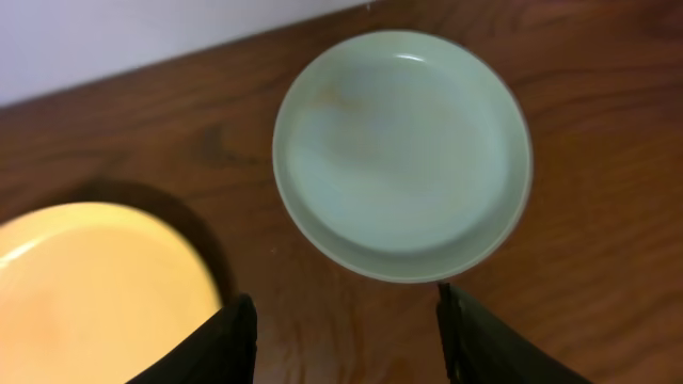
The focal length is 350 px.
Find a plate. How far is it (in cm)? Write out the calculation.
Position in the image: (401, 148)
Edge pixels: (273, 156), (530, 156)
Size in the image = 530 − 273 = 257 px
True size ≈ 19.6 cm
Distance from the camera = focal length × true size ÷ size in the image = 350 × 19.6 ÷ 257 = 26.7 cm
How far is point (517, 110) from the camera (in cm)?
27.2
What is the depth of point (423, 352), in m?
0.243
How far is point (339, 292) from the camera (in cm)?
24.8
